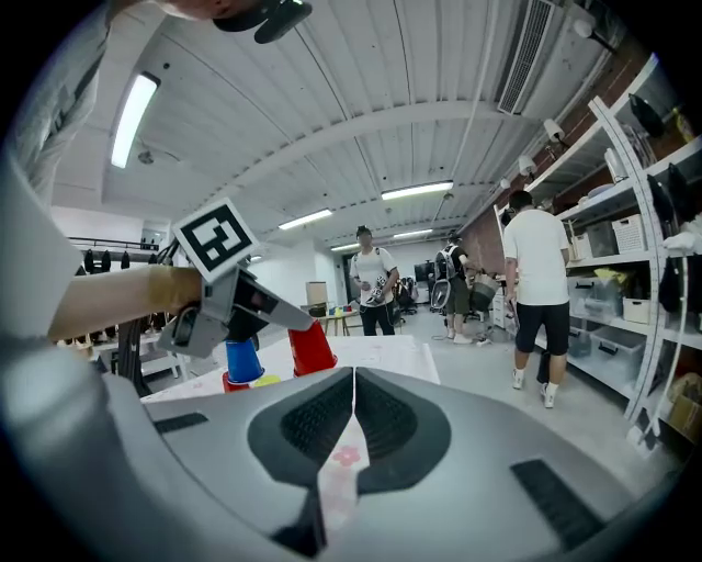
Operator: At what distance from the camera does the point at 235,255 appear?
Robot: 139 mm
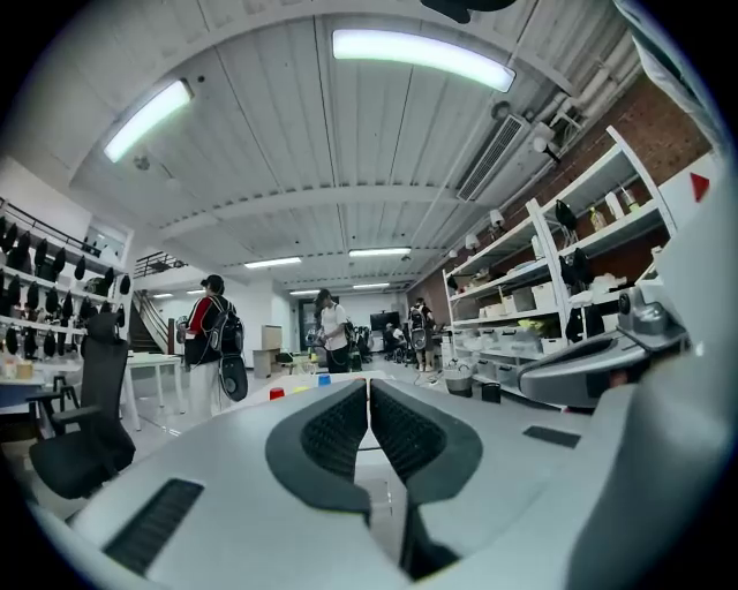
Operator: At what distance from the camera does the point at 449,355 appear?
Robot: 3193 mm
